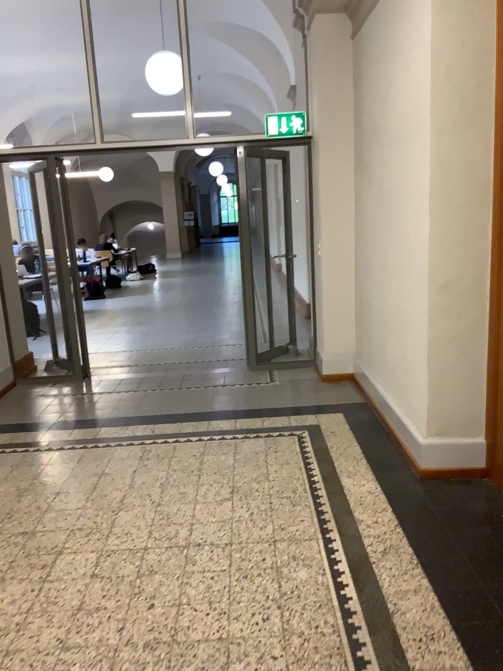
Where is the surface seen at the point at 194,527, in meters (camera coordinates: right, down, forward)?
(-0.28, 0.98, 2.76)

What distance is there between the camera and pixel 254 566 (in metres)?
2.43

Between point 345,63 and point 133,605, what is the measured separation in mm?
4207

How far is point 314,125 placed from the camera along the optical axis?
4.73m

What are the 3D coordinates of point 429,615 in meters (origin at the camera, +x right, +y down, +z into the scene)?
(0.66, 1.06, 2.06)

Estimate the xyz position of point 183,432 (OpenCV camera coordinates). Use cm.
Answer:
(-48, 74, 399)

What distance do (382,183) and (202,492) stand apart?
7.71 feet

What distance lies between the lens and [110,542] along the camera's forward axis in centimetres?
267

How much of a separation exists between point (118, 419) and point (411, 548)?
252 cm

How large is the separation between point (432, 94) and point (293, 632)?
2473 millimetres

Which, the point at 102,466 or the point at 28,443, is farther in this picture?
the point at 28,443

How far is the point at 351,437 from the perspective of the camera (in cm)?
370

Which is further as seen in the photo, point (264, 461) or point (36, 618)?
point (264, 461)

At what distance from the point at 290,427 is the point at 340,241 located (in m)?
1.74

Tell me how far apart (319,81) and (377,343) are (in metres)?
2.23

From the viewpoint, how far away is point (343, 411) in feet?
13.8

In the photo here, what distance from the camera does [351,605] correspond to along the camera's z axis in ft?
7.04

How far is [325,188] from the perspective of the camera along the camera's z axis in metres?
4.75

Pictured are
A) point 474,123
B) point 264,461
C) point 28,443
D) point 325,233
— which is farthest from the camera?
point 325,233

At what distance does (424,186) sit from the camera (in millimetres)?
2863

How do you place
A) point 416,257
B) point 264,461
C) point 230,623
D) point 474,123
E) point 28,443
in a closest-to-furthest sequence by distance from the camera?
point 230,623 → point 474,123 → point 416,257 → point 264,461 → point 28,443

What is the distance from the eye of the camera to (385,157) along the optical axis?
3717mm
